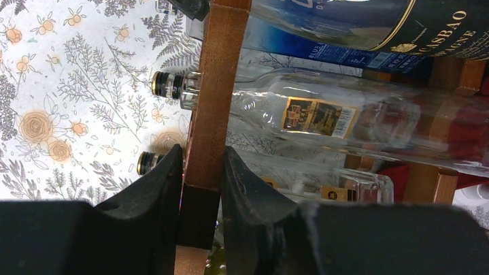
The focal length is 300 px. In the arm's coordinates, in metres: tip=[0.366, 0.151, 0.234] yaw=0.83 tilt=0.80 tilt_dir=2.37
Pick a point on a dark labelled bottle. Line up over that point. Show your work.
Dark labelled bottle: at (388, 121)
Spot straight below the gripper: (201, 151)
Offset right in the picture ≈ 0.156 m
Offset up in the picture ≈ 0.004 m
Picture right, in the arm's axes = (cos(yaw), sin(yaw)) = (cos(0.83), sin(0.83)) = (0.675, 0.738)
Picture up, in the arm's axes = (-sin(yaw), cos(yaw)) = (-0.738, 0.675)
Move = offset right * picture right + offset up * picture up = 0.156 * (0.675, 0.738) + 0.004 * (-0.738, 0.675) = (0.102, 0.118) m
New position = tip + move = (0.366, 0.151) + (0.102, 0.118) = (0.468, 0.269) m
Distance to move = sqrt(0.102^2 + 0.118^2) = 0.156 m
Lined up to begin with (within 0.02 m)? 0.156 >= 0.02, so no
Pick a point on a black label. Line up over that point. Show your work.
Black label: at (441, 29)
Spot straight below the gripper: (201, 151)
Offset right in the picture ≈ 0.162 m
Offset up in the picture ≈ 0.071 m
Picture right, in the arm's axes = (cos(yaw), sin(yaw)) = (cos(0.83), sin(0.83)) = (0.675, 0.738)
Picture up, in the arm's axes = (-sin(yaw), cos(yaw)) = (-0.738, 0.675)
Move = offset right * picture right + offset up * picture up = 0.162 * (0.675, 0.738) + 0.071 * (-0.738, 0.675) = (0.057, 0.167) m
New position = tip + move = (0.366, 0.151) + (0.057, 0.167) = (0.423, 0.318) m
Distance to move = sqrt(0.057^2 + 0.167^2) = 0.176 m
Lined up to begin with (within 0.02 m)? 0.176 >= 0.02, so no
